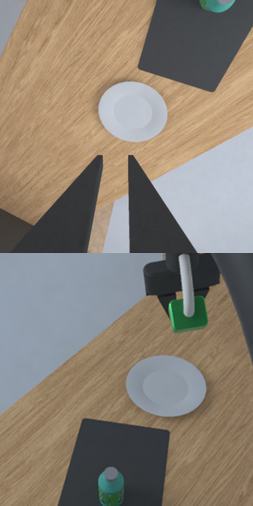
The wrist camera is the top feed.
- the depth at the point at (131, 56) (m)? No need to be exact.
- The point at (131, 56) sits about 0.52 meters away.
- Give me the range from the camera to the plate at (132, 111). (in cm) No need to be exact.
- Around 62 centimeters.
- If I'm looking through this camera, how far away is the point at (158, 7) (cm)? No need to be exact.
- About 44 centimeters from the camera.
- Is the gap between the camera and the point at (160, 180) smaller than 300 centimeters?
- Yes.
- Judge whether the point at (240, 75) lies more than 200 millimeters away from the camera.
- Yes.
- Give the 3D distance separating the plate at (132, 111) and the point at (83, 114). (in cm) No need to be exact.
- Best guess: 18 centimeters.
